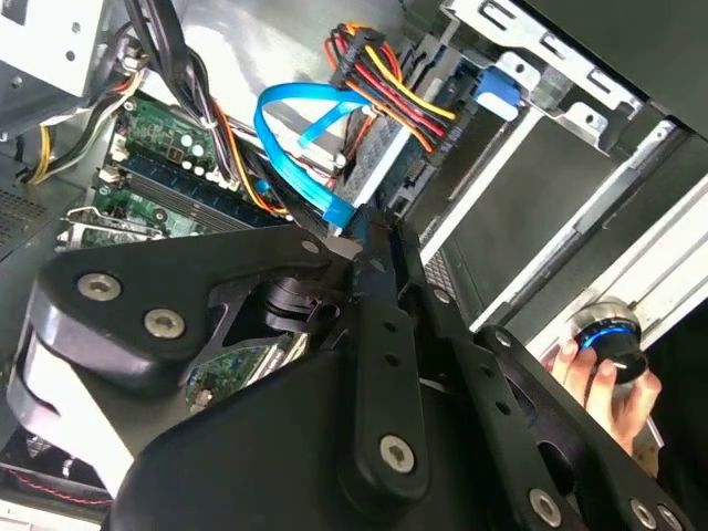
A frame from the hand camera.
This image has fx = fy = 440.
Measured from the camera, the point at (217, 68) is 31 centimetres away.
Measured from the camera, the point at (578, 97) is 17 centimetres away.
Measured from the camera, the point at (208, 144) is 32 centimetres away.
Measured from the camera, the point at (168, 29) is 18 centimetres away.
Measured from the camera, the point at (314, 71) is 31 centimetres away.
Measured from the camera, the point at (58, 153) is 32 centimetres away.
